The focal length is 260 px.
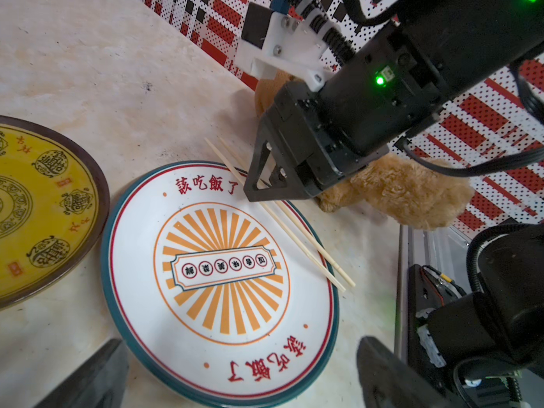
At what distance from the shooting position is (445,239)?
1.597 feet

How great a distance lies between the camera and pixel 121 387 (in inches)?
3.53

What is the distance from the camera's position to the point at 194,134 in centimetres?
32.0

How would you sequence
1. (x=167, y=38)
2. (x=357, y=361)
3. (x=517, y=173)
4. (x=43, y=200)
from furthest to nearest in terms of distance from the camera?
1. (x=517, y=173)
2. (x=167, y=38)
3. (x=43, y=200)
4. (x=357, y=361)

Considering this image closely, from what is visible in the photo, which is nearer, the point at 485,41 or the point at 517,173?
the point at 485,41

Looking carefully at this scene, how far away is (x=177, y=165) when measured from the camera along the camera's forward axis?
242 mm

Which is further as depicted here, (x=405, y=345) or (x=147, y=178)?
(x=405, y=345)

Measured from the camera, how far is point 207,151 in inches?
12.26

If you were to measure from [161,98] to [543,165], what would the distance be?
0.59 meters

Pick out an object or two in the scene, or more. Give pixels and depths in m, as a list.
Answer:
- white sunburst plate [138, 279]: 0.172 m

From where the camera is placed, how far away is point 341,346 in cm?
24.5

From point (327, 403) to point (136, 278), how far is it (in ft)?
0.55

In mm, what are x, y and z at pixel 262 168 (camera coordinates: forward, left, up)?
(232, 10, 29)

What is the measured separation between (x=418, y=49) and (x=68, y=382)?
0.20 metres

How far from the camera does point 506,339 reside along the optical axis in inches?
9.16

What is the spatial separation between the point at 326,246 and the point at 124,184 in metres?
0.23

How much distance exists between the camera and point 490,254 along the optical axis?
10.01 inches

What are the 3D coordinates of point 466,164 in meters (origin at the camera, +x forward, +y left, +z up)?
(0.501, -0.332, 0.064)
